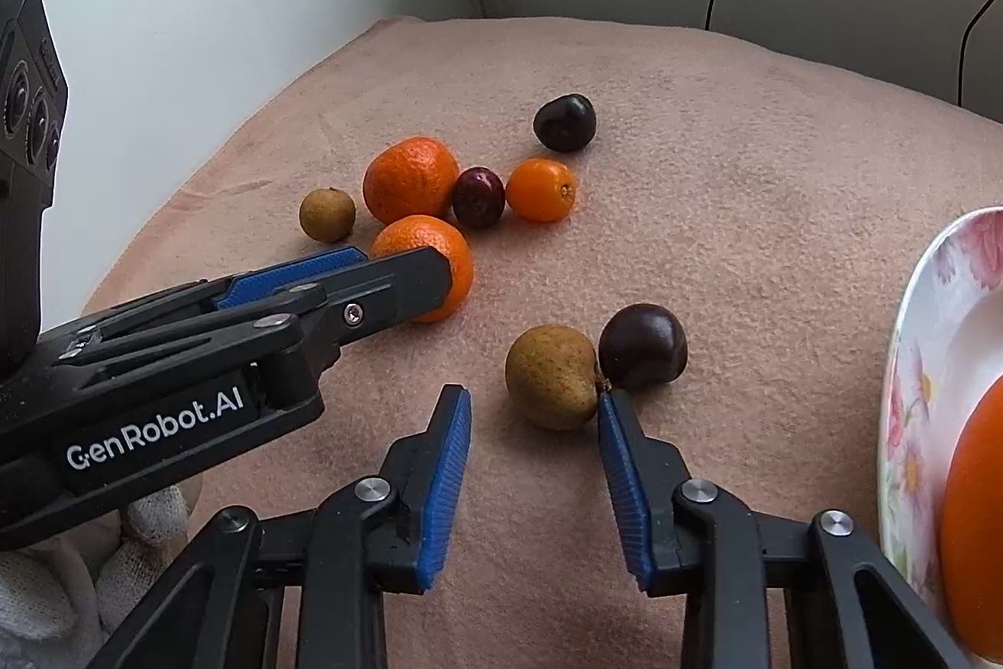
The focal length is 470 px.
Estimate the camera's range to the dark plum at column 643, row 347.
Maybe 125 mm.
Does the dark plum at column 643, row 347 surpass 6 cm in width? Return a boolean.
false
